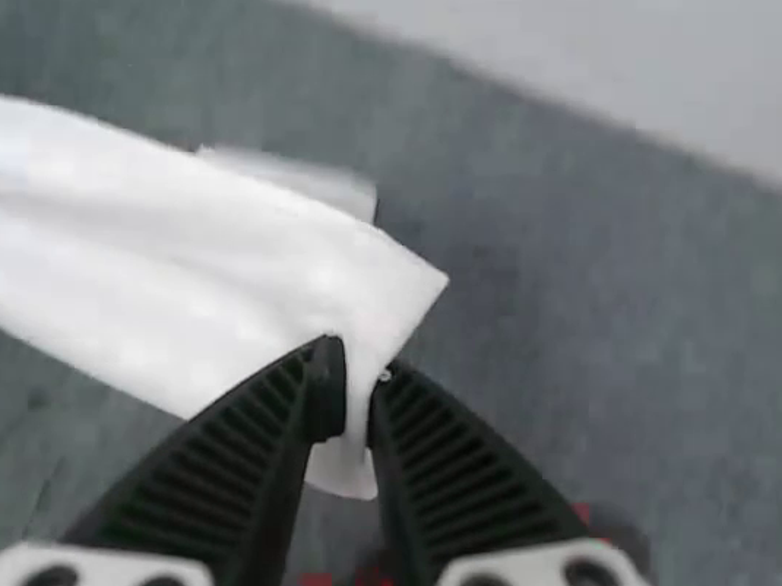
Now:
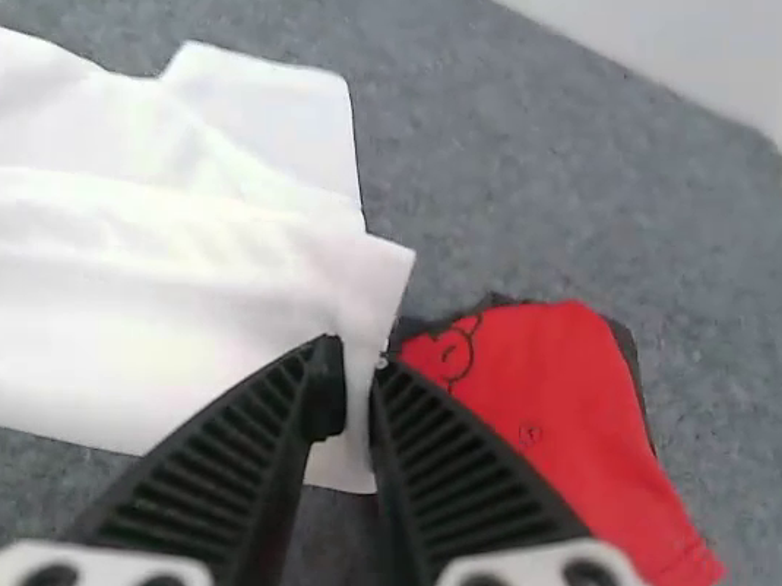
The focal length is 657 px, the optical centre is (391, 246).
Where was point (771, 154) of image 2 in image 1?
out of view
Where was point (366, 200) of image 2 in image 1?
hidden
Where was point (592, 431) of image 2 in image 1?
out of view
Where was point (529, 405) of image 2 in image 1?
out of view
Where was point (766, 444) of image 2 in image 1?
out of view
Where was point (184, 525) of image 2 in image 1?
on the gripper
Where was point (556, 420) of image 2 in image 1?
out of view
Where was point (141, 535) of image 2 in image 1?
on the gripper
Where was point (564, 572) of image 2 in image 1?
on the gripper
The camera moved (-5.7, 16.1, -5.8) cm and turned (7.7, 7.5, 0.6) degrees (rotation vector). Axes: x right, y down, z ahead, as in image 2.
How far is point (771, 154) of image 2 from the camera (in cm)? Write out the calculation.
Same point in image 1: out of view, so can't triangulate
Depth by eye ≈ 60.1 cm
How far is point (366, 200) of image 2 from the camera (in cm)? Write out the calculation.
Same point in image 1: hidden, so can't triangulate
Depth by eye ≈ 39.2 cm
